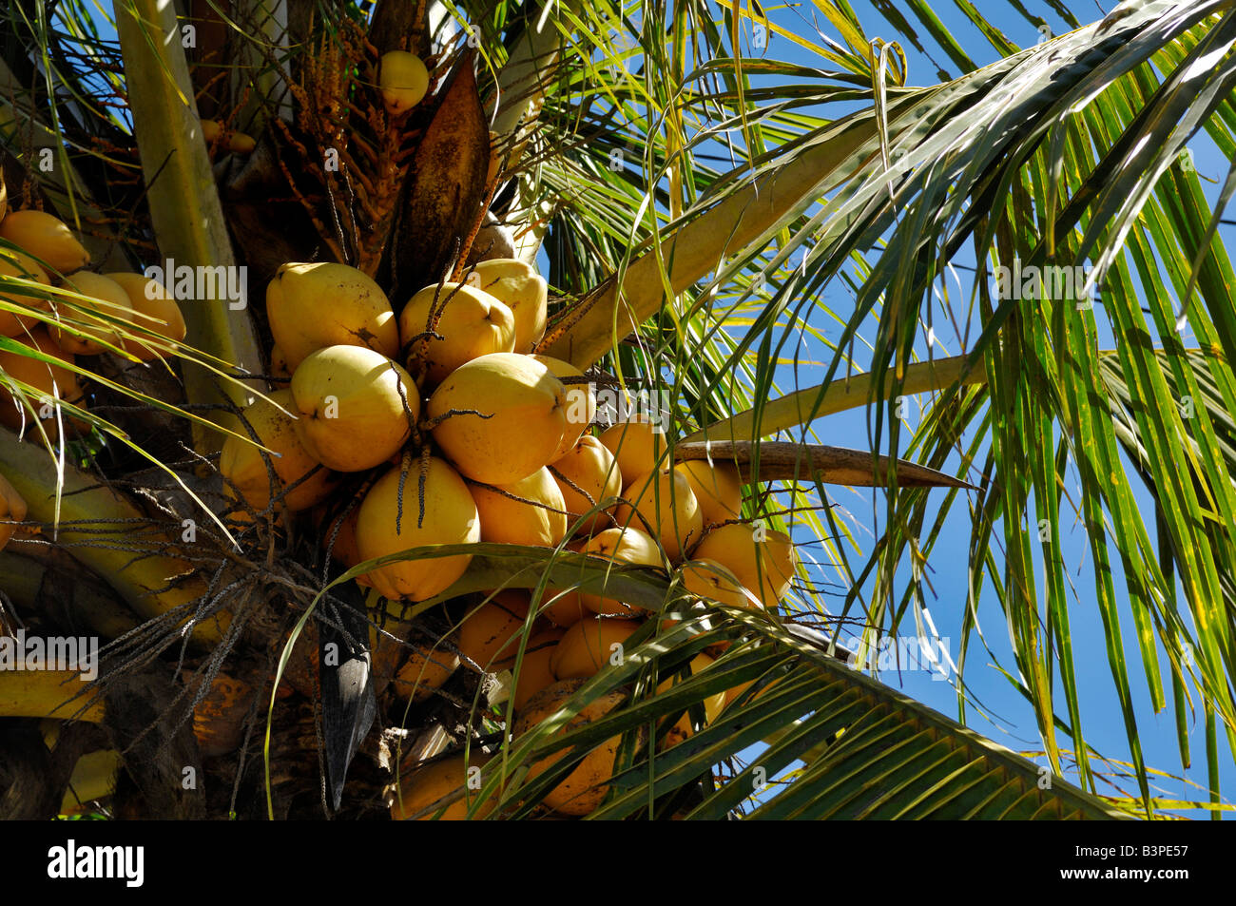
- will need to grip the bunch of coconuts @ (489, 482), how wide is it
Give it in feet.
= 2.2
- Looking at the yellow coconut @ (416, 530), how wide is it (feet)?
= 0.5
